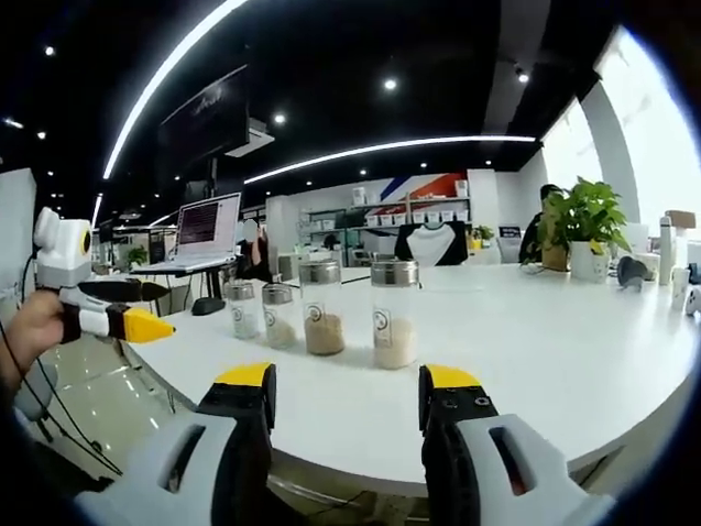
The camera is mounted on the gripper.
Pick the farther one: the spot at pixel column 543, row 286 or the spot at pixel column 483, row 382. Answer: When the spot at pixel column 543, row 286 and the spot at pixel column 483, row 382 are compared by camera distance, the farther is the spot at pixel column 543, row 286.
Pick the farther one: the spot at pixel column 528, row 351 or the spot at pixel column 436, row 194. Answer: When the spot at pixel column 528, row 351 and the spot at pixel column 436, row 194 are compared by camera distance, the farther is the spot at pixel column 436, row 194.
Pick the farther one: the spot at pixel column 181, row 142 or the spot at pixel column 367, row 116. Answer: When the spot at pixel column 181, row 142 and the spot at pixel column 367, row 116 are compared by camera distance, the farther is the spot at pixel column 367, row 116.
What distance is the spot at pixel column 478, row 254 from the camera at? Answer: The estimated depth of the spot at pixel column 478, row 254 from the camera is 104.2 in.
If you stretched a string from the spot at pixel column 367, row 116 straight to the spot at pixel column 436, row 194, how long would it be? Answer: A string stretched from the spot at pixel column 367, row 116 to the spot at pixel column 436, row 194 would measure 102.8 in.
